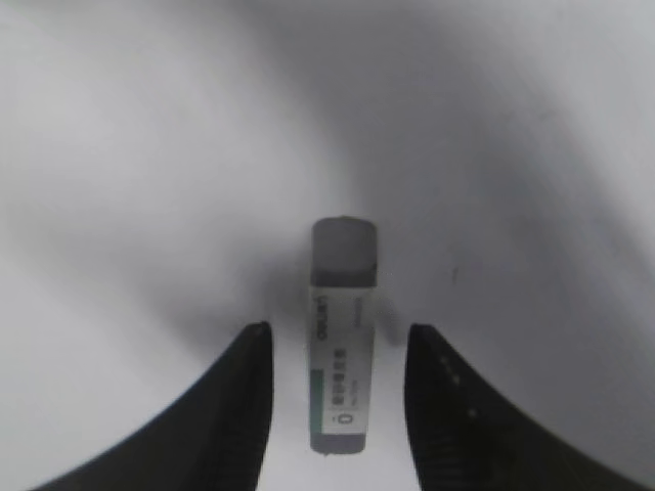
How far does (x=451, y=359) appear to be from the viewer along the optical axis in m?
0.099

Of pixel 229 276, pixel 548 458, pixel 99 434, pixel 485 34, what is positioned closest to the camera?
pixel 548 458

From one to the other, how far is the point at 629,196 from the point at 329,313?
7.7 cm

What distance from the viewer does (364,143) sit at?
0.116 m

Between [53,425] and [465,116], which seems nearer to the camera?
[465,116]

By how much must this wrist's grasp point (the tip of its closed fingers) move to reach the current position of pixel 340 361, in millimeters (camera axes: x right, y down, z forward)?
(1, 2, 8)

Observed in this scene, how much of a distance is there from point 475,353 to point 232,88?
0.094 meters

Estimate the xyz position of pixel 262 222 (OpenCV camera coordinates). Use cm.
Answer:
(-1.6, -0.1, 12.4)

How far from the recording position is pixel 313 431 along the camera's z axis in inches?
5.42

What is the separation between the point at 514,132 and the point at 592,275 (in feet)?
0.146

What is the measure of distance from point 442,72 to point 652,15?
0.044 metres

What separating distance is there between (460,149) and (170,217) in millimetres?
71

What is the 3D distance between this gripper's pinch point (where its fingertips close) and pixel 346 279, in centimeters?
2.0

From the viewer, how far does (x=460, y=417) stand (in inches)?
3.14

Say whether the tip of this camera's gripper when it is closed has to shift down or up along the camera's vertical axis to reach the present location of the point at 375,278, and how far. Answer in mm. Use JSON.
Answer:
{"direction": "up", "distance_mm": 19}

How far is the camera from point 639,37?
10.7cm

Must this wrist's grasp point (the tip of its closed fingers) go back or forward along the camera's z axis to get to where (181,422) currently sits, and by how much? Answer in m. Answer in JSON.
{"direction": "back", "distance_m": 0.043}

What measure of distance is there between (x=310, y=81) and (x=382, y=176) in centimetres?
2.7

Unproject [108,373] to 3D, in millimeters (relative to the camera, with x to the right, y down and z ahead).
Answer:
(-61, 41, 142)

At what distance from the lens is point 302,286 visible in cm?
13.0

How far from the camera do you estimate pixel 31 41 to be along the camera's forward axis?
10.7 cm

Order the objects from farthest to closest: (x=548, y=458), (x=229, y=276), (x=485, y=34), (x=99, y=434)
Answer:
(x=99, y=434) → (x=229, y=276) → (x=485, y=34) → (x=548, y=458)

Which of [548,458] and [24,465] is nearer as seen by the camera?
[548,458]

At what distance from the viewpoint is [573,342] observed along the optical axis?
0.138 m

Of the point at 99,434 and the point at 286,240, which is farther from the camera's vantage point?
the point at 99,434

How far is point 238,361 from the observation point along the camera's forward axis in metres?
0.097

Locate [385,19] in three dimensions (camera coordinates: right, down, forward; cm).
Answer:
(1.2, -4.3, 10.5)
